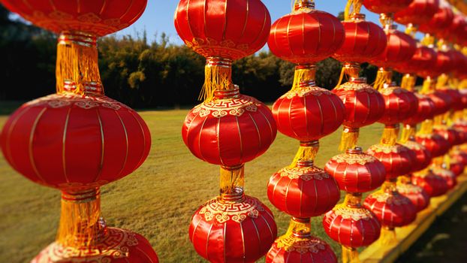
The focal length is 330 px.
For the hanging red lantern at x=302, y=190, the width is 28.5 centimeters.
The estimate for the length of the gold tassel at x=76, y=61 is 13.8 centimeters.
Seen from the camera, the hanging red lantern at x=302, y=190 lies at a depth of 129.1 centimeters.
The estimated width of the gold tassel at x=76, y=61 is 9.2 centimeters.
The red lantern at x=229, y=129 is at a depth of 94.9 centimeters.
The real-world width of the red lantern at x=229, y=129 is close to 27.4 centimeters.
